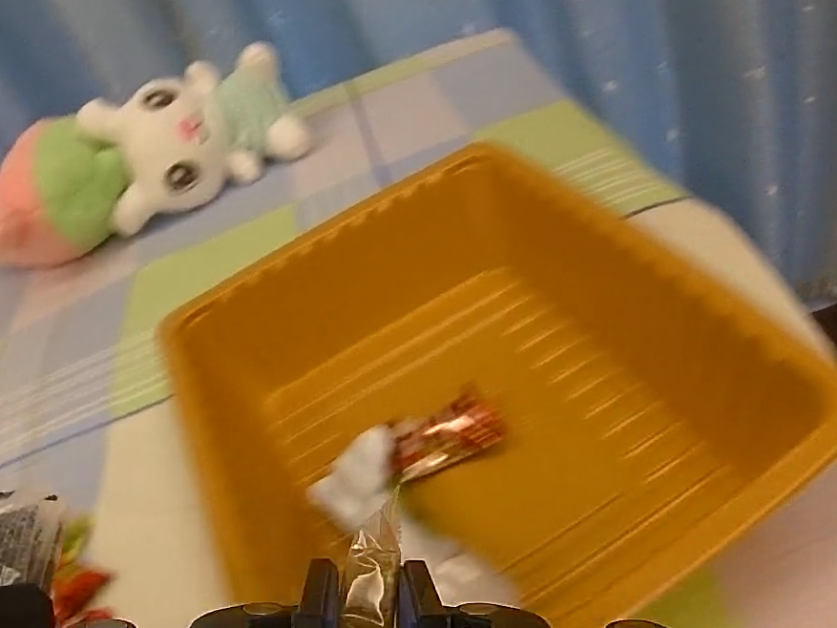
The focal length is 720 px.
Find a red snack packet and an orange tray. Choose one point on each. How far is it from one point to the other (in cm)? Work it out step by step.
Red snack packet: pixel (470, 424), depth: about 31.2 cm
Orange tray: pixel (661, 411), depth: about 29.3 cm
Gap in the image plane: about 8.3 cm
Depth gap = 31.2 - 29.3 = 1.9 cm
Straight-line distance = sqrt(gap in the image plane^2 + depth gap^2) = sqrt(8.3^2 + 1.9^2) = 8.5 cm
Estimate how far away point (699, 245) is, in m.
0.35
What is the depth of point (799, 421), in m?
0.21
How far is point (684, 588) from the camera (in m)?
0.24
